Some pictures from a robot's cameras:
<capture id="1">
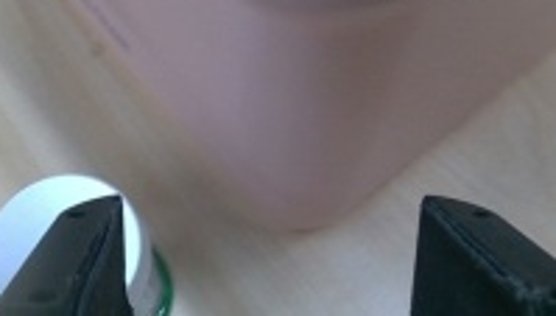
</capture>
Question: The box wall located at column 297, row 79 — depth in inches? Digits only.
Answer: 4.5

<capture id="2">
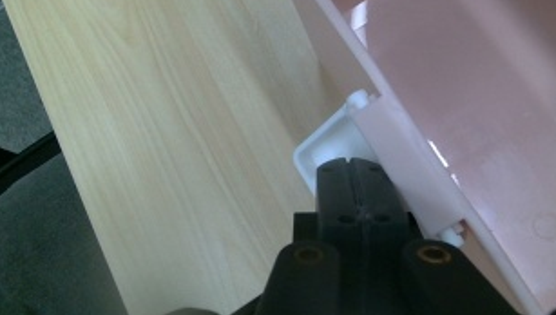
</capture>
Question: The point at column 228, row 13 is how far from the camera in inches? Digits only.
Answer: 9.7

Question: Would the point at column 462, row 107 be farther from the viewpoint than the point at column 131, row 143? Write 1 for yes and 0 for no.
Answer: 0

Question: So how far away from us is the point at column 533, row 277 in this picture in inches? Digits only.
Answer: 7.1

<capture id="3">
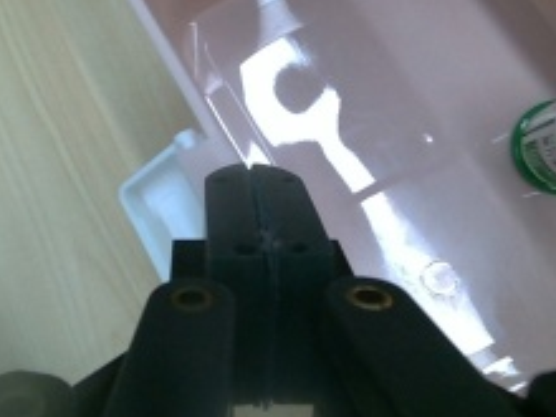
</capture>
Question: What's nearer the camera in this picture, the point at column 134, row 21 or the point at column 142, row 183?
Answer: point at column 142, row 183

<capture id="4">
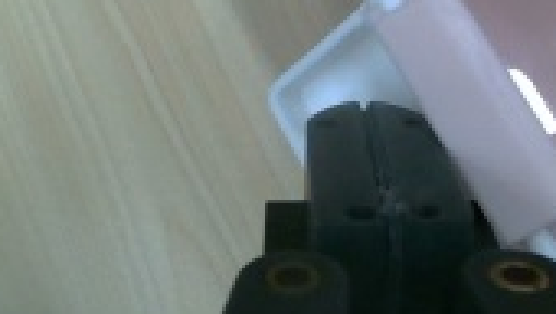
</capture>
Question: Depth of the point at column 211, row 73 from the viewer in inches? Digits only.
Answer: 8.9

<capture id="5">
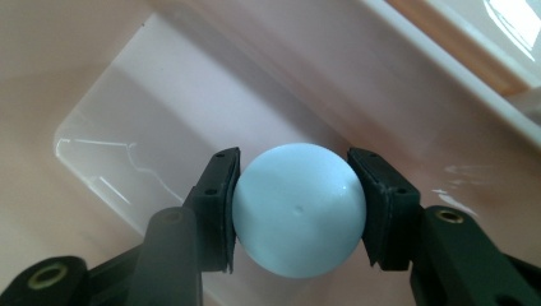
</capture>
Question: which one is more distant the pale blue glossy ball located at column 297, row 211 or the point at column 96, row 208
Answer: point at column 96, row 208

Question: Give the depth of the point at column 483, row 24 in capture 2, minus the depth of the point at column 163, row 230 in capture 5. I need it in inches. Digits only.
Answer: 5.4

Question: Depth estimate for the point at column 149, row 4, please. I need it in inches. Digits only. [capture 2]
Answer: 10.3

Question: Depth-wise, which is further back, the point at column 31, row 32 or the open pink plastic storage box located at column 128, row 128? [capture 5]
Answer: open pink plastic storage box located at column 128, row 128

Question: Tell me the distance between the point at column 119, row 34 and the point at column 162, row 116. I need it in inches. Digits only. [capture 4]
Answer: 1.2

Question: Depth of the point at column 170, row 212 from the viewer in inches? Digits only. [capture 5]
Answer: 2.8

